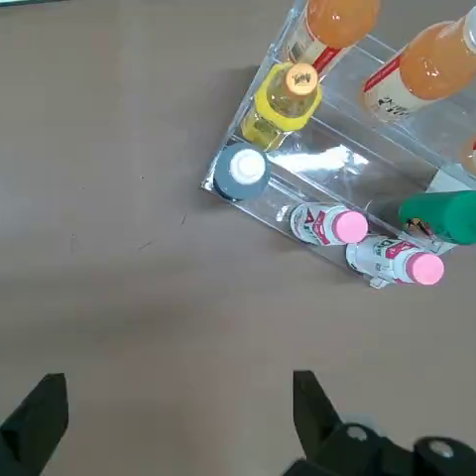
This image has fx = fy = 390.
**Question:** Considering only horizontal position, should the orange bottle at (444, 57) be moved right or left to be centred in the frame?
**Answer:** Left.

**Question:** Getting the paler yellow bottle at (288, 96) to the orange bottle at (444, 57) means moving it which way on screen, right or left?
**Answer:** Right.

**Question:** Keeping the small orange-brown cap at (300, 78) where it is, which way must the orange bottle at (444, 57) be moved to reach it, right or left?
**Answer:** Left.

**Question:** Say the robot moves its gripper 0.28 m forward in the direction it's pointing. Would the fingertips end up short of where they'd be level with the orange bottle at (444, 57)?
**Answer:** No.

